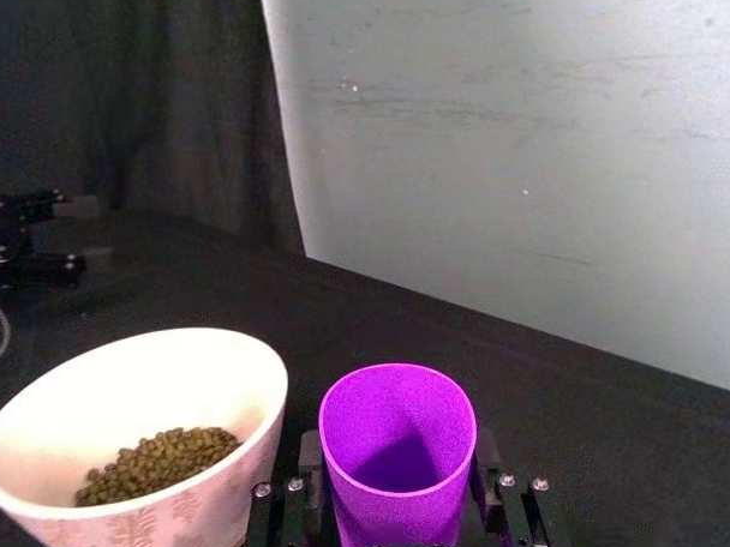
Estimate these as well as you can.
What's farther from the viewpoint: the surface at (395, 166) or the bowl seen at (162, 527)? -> Seen from the camera, of the surface at (395, 166) and the bowl seen at (162, 527) the further one is the surface at (395, 166).
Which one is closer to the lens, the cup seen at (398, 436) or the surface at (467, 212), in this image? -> Between the cup seen at (398, 436) and the surface at (467, 212), the lens is nearest to the cup seen at (398, 436).
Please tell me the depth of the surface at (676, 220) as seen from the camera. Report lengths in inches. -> The camera sees the surface at (676, 220) at a depth of 22.2 in.
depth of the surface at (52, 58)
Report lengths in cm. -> In this image, the depth of the surface at (52, 58) is roughly 69.3 cm.
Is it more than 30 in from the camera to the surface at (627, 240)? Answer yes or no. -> No.
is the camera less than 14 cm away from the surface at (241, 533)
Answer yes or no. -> No.
